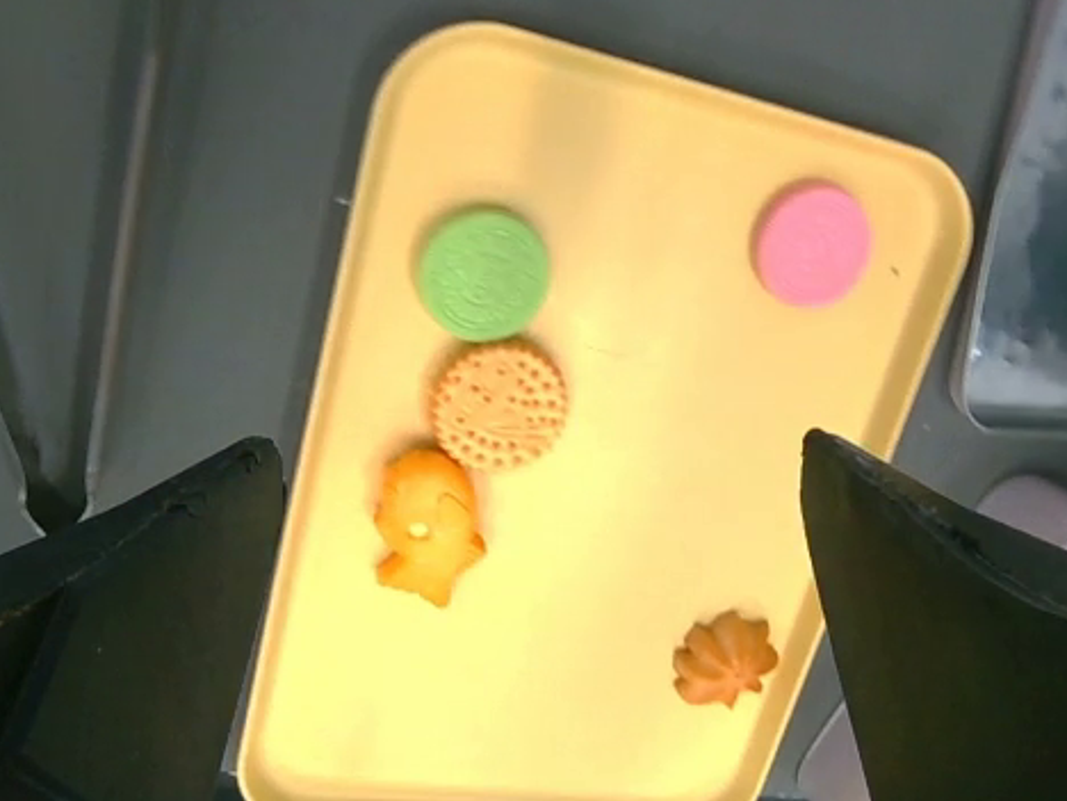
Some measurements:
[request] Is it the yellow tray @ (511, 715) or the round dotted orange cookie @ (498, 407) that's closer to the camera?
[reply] The round dotted orange cookie is closest.
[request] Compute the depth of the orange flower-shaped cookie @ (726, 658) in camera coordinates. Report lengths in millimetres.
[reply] Roughly 363 millimetres.
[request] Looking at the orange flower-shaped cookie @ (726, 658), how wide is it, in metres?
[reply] 0.041 metres wide.
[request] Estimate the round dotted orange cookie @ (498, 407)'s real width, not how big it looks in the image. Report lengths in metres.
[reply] Best guess: 0.047 metres.
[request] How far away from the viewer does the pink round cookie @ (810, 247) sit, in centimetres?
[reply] The depth is 32.0 centimetres.
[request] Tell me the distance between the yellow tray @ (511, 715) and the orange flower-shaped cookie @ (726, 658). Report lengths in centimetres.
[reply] That's roughly 9.0 centimetres.
